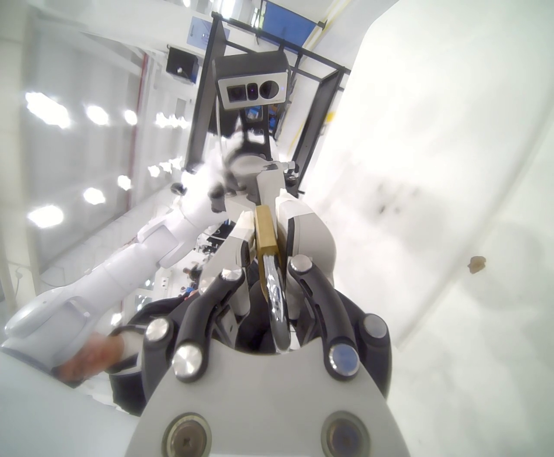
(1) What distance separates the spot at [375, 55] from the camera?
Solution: 36.8 centimeters
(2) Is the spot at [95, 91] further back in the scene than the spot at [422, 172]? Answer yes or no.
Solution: Yes
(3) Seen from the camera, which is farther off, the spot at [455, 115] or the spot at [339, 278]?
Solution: The spot at [339, 278]
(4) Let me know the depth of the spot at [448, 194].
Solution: 18.1 centimeters
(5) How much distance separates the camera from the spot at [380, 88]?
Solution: 32.6 centimeters
